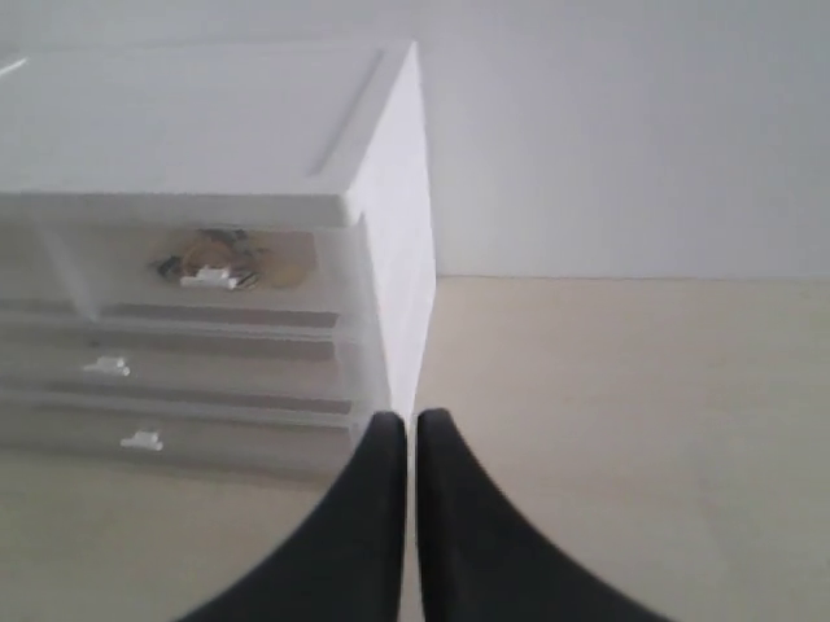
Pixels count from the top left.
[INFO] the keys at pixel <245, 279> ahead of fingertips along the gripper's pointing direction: 254 millimetres
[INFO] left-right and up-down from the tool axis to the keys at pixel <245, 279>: Left 95 millimetres, down 56 millimetres
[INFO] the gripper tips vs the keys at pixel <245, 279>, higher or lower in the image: Lower
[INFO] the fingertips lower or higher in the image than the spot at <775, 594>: Higher
